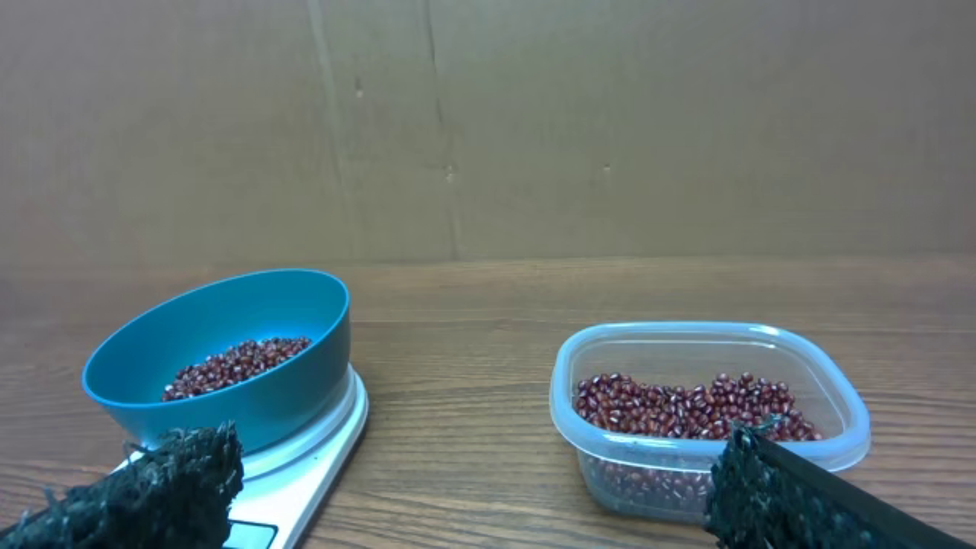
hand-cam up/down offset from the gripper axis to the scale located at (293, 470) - down: 17.5 cm
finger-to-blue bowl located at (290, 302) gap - 35.5 cm
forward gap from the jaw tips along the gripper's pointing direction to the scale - 16.1 cm
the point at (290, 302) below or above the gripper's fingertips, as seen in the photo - above
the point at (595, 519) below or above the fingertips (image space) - below
